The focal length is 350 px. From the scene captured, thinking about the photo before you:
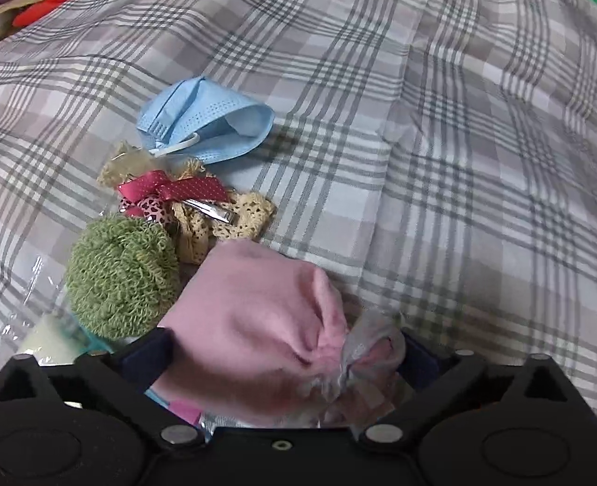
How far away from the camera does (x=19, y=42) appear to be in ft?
1.01

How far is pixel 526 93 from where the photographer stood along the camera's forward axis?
12.44 inches

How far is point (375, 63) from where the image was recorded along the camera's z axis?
0.943 feet

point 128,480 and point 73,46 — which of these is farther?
point 73,46

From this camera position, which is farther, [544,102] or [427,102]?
[544,102]

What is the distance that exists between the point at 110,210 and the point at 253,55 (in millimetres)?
189

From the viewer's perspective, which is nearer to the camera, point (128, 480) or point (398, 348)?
point (128, 480)

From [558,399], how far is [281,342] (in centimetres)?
9.2

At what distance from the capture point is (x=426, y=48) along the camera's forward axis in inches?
12.83

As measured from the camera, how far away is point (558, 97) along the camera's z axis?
12.03 inches

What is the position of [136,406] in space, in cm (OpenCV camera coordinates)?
(-3.6, 3.6, 6.6)

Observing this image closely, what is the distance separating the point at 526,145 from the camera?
0.826ft

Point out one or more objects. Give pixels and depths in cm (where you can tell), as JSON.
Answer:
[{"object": "blue face mask", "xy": [206, 128], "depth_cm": 19.0}, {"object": "red dotted bow clip", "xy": [173, 189], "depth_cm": 18.4}, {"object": "crumpled clear wrap", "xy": [367, 343]}, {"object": "green fuzzy ball", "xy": [122, 278], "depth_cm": 13.6}, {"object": "pink soft cloth", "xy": [252, 320], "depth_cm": 12.2}]

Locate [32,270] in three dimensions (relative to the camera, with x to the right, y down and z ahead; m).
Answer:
(-0.181, 0.018, 0.187)

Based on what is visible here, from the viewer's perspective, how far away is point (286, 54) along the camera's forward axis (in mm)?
289

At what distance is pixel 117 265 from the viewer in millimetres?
136

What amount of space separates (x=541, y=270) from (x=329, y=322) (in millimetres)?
163

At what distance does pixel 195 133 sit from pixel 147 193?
44 mm
